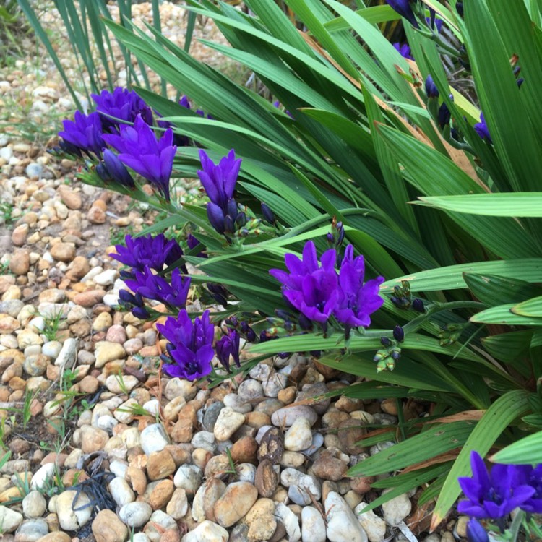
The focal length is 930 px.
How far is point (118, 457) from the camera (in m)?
0.909
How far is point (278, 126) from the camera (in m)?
0.881
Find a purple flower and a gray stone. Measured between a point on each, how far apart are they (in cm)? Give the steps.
Purple flower: at (146, 152), depth ≈ 72.6 cm
Gray stone: at (135, 514), depth ≈ 83.6 cm
Offset across the image ≈ 31.3 cm
Depth offset = 83.6 - 72.6 = 11.0 cm
Straight-line distance = sqrt(offset across the image^2 + depth offset^2) = sqrt(31.3^2 + 11.0^2) = 33.2 cm
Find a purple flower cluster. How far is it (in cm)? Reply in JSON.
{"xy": [122, 139], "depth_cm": 73.8}
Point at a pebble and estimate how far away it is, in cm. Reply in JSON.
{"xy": [293, 415], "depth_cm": 89.7}
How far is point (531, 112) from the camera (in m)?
0.726
